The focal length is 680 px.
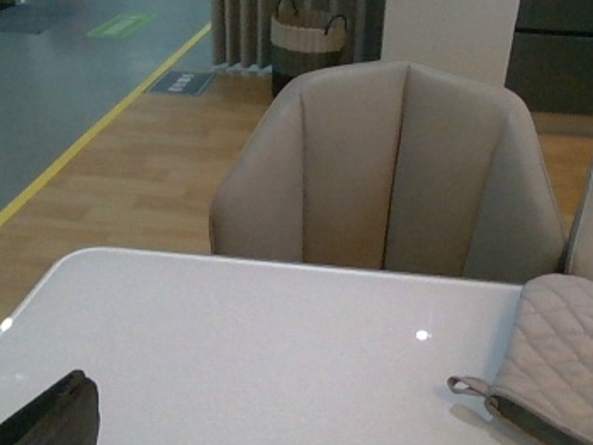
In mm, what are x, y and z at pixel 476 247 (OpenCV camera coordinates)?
(237, 33, 888)

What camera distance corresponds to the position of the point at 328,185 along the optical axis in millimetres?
900

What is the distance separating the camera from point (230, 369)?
632mm

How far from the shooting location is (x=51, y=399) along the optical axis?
3.52 inches

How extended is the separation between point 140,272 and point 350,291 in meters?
0.244

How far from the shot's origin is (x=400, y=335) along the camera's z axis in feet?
2.225

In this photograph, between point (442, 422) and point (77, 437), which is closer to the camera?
point (77, 437)

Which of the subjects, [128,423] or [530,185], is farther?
[530,185]

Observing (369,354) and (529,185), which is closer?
(369,354)

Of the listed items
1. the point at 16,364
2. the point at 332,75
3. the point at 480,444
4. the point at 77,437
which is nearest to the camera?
the point at 77,437

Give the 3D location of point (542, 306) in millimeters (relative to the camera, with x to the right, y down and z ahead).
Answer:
(248, 85, 672)

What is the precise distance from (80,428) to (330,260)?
33.35 inches

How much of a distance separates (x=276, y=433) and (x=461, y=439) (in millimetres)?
153

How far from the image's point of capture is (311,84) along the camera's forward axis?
0.878 meters

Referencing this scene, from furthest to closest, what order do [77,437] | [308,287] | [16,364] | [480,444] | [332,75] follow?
[332,75]
[308,287]
[16,364]
[480,444]
[77,437]

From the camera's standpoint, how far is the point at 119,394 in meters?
0.599

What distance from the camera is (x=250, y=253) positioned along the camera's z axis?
888 mm

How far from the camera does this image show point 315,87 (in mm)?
877

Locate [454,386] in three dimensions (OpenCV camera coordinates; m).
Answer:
(0.140, 0.145, 0.589)

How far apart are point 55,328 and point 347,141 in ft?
1.395

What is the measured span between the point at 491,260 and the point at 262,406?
1.391ft

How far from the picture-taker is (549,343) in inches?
24.39

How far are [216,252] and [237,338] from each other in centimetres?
23.5
